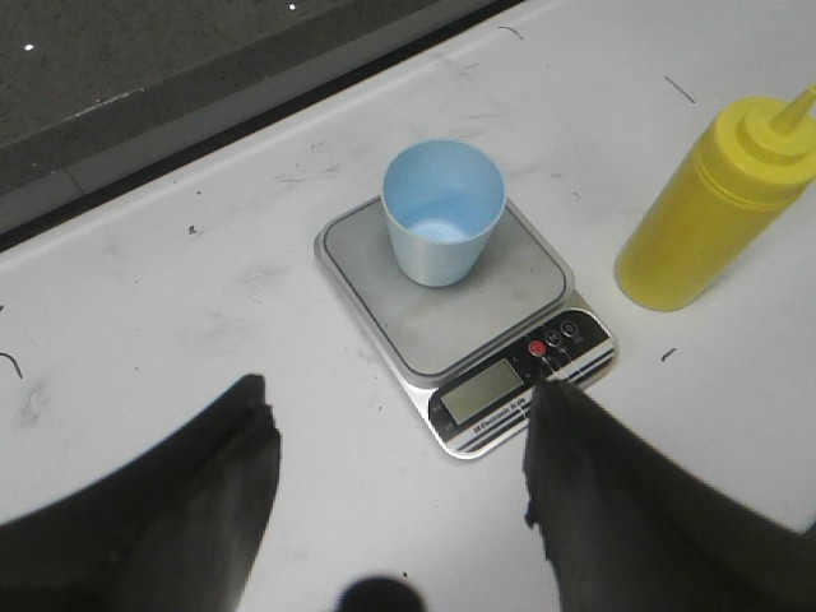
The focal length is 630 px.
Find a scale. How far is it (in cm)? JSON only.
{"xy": [468, 344], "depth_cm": 41.8}
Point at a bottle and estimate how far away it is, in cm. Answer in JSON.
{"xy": [749, 166], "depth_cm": 33.4}
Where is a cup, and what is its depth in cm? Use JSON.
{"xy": [443, 188], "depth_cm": 40.8}
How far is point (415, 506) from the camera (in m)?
0.40
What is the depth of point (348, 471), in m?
0.41
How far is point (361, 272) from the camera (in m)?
0.44
